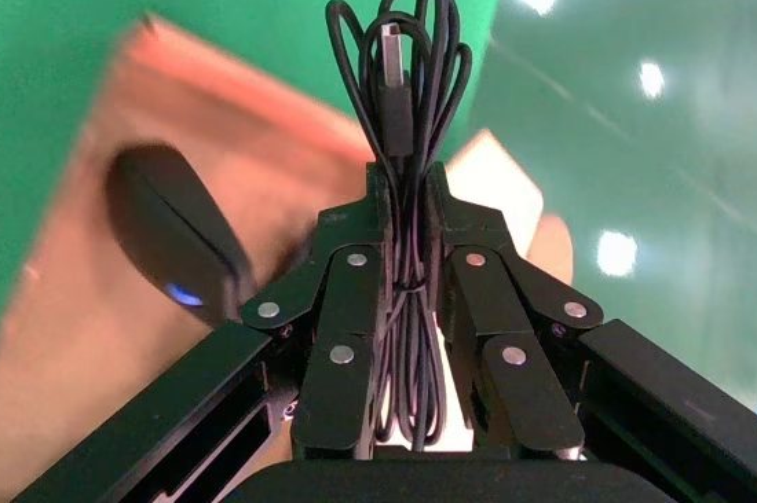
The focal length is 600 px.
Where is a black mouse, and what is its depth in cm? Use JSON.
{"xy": [171, 227], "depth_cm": 27.5}
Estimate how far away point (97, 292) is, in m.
0.283
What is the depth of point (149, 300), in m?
0.297
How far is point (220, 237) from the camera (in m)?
0.281
